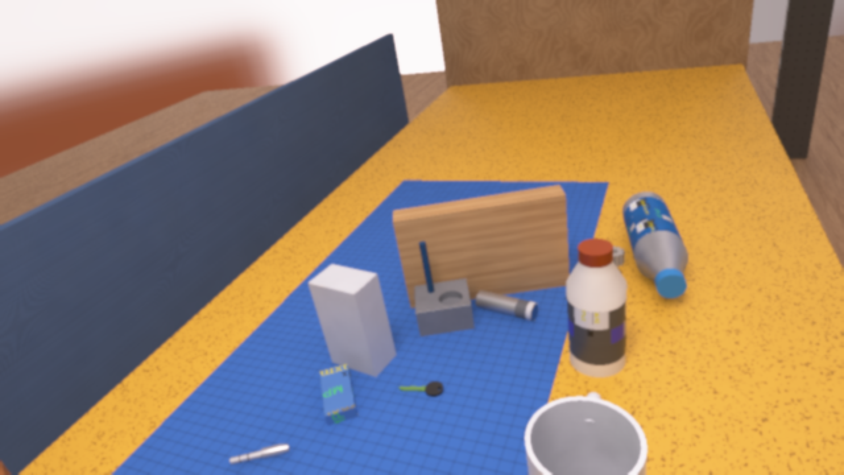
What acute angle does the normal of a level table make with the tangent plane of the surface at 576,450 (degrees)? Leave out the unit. 0
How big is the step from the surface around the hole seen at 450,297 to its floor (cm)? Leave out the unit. 1
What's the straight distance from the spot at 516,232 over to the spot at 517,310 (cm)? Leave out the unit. 9
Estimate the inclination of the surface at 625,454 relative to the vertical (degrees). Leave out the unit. 0
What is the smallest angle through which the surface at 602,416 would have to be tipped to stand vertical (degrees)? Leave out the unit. 0
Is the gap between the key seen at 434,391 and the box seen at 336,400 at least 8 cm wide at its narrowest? No.
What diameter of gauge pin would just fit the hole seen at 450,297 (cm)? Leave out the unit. 3
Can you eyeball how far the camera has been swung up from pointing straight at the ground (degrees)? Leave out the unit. 62
